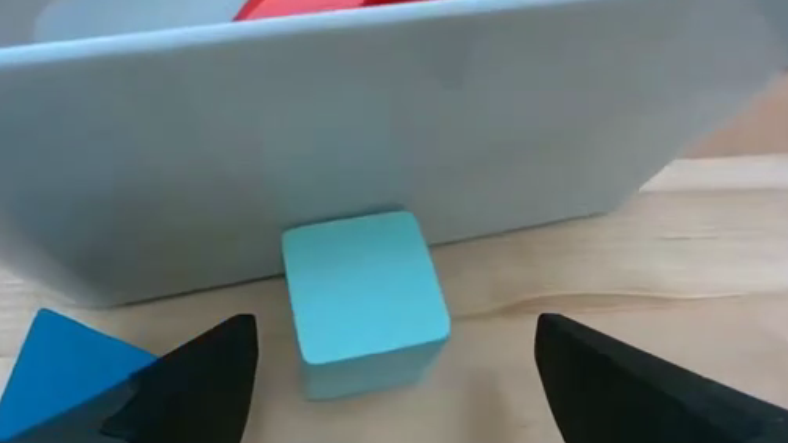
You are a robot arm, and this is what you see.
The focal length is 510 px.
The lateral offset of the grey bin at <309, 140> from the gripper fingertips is 0.016 meters to the left.
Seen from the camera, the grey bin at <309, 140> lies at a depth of 0.087 meters.
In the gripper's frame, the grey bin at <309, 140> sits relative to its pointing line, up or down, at 0.044 meters up.
